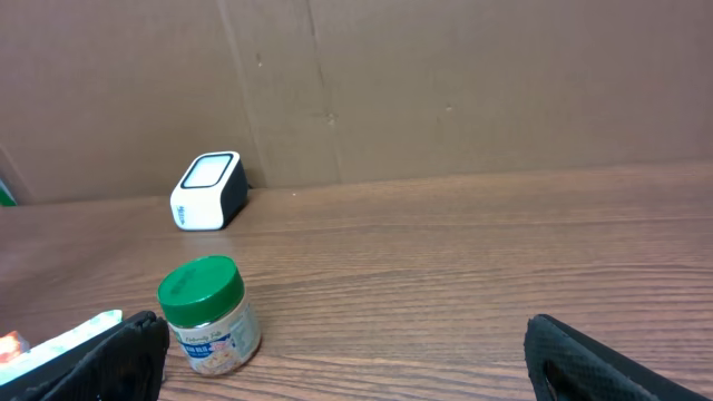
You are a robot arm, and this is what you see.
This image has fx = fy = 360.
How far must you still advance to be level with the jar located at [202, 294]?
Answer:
That'd be 15.4 centimetres.
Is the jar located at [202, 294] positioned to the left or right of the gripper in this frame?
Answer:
Should be left.
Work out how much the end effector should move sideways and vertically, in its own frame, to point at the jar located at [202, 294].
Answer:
It's 12.0 centimetres to the left and 11.5 centimetres down in the gripper's frame.
